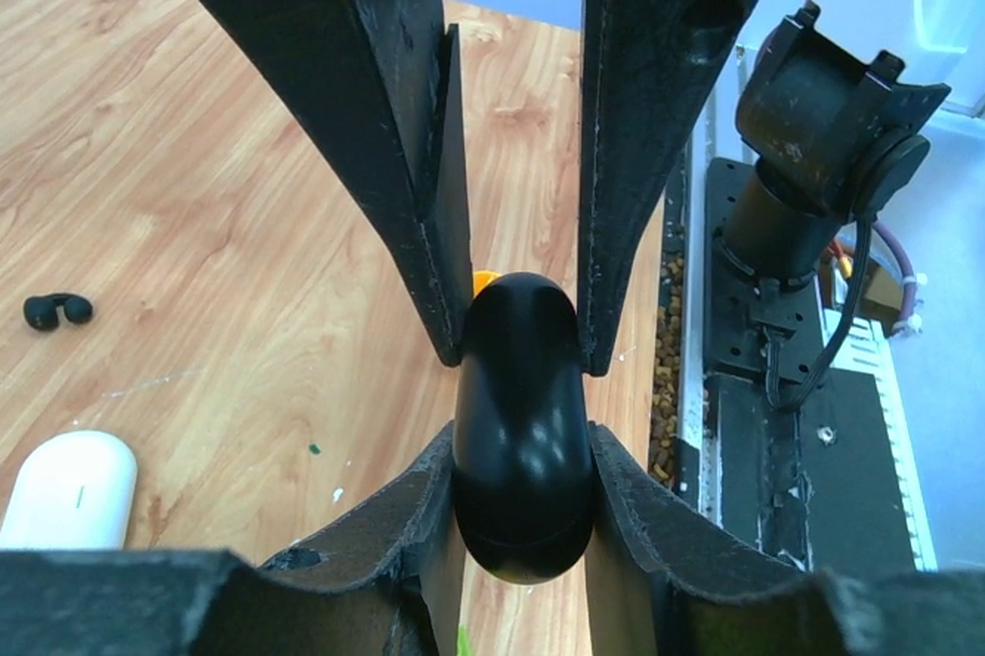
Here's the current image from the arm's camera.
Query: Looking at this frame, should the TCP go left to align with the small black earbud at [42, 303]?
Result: yes
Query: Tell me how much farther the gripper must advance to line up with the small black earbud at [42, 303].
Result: 0.127 meters
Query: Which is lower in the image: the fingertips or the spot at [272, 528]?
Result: the spot at [272, 528]
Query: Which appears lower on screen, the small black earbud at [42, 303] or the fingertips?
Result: the fingertips
